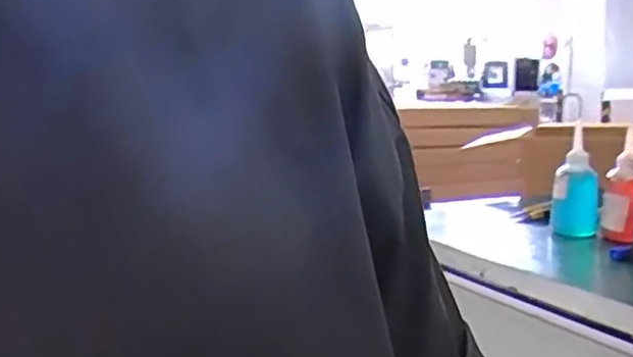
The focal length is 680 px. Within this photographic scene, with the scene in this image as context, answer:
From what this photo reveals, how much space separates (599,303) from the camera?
29.33 inches

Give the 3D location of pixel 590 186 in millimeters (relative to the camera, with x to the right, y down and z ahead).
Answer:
(407, 11, 1011)

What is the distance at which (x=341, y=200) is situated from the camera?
0.194 meters

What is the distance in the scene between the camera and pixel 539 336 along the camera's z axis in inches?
32.82

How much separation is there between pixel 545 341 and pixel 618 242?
0.172 metres

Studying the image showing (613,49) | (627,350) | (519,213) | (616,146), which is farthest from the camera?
(519,213)

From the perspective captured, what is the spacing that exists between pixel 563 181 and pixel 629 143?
103 mm

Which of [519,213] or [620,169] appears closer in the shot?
[620,169]

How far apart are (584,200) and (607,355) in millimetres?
310

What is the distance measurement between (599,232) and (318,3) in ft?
2.826

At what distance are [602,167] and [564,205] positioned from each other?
87 mm

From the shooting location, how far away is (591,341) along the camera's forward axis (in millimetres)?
771

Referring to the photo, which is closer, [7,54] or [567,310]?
[7,54]

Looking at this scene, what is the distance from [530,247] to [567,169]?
0.155 metres

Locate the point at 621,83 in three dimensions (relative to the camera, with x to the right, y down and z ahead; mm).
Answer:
(355, -111, 793)

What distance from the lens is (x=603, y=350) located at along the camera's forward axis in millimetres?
755

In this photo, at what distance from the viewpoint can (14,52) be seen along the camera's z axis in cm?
14.3

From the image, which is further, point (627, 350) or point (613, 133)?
point (613, 133)

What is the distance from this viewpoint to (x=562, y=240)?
39.55 inches

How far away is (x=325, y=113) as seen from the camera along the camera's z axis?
0.201 meters

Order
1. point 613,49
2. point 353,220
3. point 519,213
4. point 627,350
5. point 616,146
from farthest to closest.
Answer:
1. point 519,213
2. point 616,146
3. point 613,49
4. point 627,350
5. point 353,220

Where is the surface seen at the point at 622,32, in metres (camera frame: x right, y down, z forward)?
(0.347, -0.166, 0.773)

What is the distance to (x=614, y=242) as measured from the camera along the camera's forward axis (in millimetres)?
899
